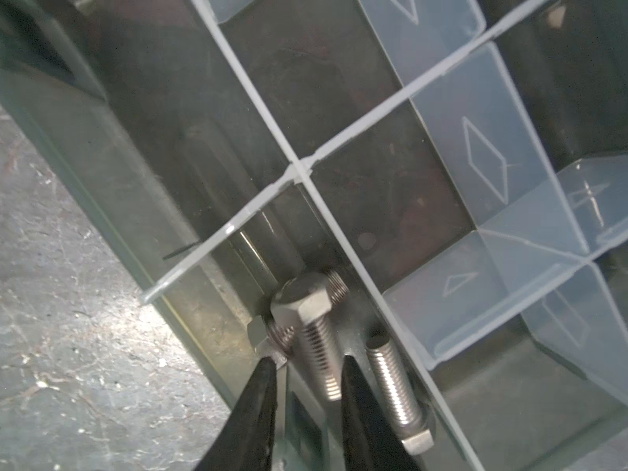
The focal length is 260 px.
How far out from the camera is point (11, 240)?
12.8 centimetres

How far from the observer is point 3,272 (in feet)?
0.426

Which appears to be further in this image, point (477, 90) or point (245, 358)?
point (245, 358)

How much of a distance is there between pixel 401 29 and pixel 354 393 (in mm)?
122

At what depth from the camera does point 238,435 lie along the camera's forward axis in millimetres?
63

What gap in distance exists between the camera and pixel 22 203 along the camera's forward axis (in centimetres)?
12.5

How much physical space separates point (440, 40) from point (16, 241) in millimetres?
205

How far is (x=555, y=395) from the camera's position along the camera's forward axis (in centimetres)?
12.8

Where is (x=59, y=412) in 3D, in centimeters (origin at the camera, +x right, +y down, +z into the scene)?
(-13.8, 9.0, 14.3)

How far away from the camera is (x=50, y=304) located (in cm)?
13.4

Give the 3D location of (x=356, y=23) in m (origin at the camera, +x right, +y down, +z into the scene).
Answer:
(0.020, -0.092, 0.120)

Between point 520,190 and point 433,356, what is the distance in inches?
2.48

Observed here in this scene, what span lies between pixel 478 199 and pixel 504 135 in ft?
0.134

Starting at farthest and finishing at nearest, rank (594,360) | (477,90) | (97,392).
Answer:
(97,392)
(594,360)
(477,90)

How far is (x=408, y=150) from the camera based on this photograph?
0.432 ft

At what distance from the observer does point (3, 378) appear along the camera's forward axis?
0.138 meters

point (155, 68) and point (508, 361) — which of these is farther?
point (508, 361)

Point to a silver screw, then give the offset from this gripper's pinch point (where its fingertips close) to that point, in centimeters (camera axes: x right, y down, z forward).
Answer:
(317, 327), offset (0.4, -1.0, 1.9)
